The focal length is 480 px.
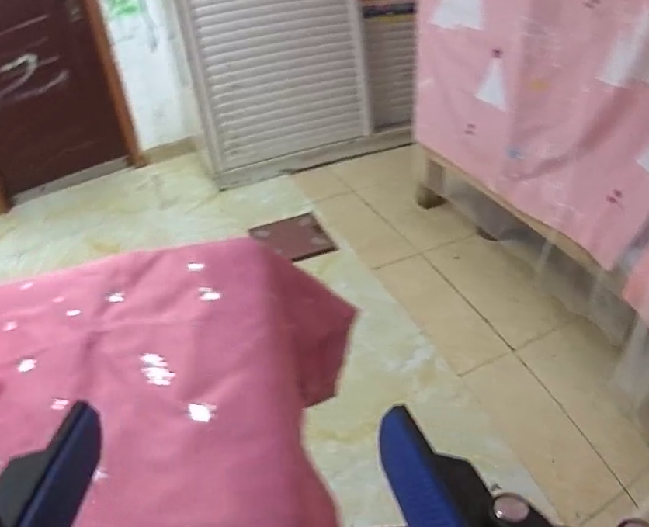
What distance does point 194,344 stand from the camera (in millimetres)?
271

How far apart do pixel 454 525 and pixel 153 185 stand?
7.760ft

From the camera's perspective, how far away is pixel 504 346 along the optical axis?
4.087ft

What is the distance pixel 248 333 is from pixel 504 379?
1054mm

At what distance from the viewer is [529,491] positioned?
899 millimetres

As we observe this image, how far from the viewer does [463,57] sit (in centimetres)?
134.7

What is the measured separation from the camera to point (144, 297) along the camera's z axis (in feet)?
1.014

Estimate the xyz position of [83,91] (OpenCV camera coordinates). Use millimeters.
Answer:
(-1219, -930, 2165)

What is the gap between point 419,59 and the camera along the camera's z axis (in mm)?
1528

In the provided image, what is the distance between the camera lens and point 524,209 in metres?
1.304

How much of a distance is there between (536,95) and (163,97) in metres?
1.897

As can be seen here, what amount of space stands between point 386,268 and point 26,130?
1.996 m

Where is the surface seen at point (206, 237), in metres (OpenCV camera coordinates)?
(-0.452, -0.104, 1.799)

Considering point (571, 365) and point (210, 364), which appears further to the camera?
point (571, 365)

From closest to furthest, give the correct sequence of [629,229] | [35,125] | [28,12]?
1. [629,229]
2. [28,12]
3. [35,125]

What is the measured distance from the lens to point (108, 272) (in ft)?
1.092

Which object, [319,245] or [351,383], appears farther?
[319,245]

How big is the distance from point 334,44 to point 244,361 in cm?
196.7

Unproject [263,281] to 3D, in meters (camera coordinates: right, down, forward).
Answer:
(-0.041, 0.012, 0.320)

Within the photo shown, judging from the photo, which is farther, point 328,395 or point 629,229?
point 629,229

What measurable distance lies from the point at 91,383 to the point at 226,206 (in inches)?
70.39

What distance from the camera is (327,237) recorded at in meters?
1.714

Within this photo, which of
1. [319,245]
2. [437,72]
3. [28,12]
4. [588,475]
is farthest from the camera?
[28,12]
